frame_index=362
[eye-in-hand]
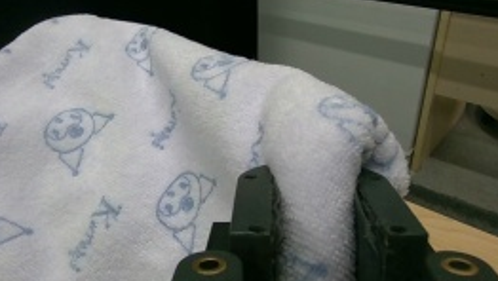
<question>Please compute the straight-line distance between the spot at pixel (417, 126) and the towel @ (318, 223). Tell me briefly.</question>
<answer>roughly 145.0 cm</answer>
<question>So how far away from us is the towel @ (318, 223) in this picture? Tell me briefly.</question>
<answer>About 8.7 cm.</answer>
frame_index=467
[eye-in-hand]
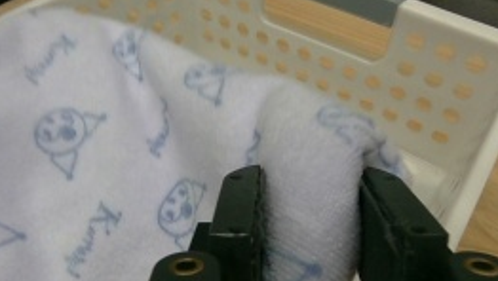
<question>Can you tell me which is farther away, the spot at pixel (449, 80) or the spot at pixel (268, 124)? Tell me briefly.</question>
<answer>The spot at pixel (449, 80).</answer>
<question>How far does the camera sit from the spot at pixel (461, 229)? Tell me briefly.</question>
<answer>Its depth is about 11.1 cm.</answer>
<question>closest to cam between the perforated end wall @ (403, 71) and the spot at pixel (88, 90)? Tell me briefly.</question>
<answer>The spot at pixel (88, 90), it seems.</answer>
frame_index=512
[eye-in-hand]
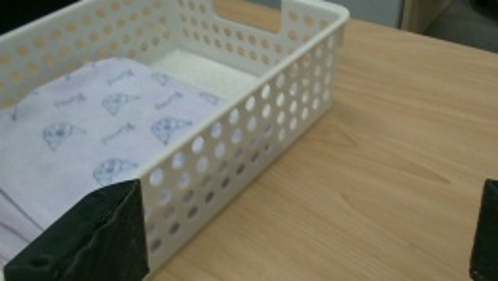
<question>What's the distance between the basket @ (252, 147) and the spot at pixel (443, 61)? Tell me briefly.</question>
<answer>approx 23.2 cm</answer>
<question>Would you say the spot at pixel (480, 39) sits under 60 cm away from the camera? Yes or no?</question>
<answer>no</answer>
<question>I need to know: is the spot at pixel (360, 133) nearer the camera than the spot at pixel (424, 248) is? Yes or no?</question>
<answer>no</answer>
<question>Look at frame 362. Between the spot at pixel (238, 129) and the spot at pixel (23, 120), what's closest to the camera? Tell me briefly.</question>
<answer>The spot at pixel (238, 129) is closer to the camera.</answer>
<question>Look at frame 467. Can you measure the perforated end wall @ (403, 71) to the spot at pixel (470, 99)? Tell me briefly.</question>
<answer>Looks like 3.5 cm.</answer>
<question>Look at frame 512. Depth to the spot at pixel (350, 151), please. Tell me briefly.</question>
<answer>31.0 cm from the camera.</answer>
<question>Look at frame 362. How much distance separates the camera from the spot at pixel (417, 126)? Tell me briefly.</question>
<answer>That's 141.7 cm.</answer>
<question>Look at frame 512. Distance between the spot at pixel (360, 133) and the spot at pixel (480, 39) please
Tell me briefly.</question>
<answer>Around 142.3 cm, point to point.</answer>
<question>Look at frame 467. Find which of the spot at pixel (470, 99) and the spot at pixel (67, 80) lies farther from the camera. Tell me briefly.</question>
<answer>Probably the spot at pixel (470, 99).</answer>
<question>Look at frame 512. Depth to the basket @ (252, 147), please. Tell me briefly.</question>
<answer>I'd say 27.0 cm.</answer>
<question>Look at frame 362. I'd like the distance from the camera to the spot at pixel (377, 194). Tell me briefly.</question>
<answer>The spot at pixel (377, 194) sits about 8.7 cm away.</answer>
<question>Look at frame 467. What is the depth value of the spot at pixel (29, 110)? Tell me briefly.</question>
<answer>15.9 cm, roughly.</answer>
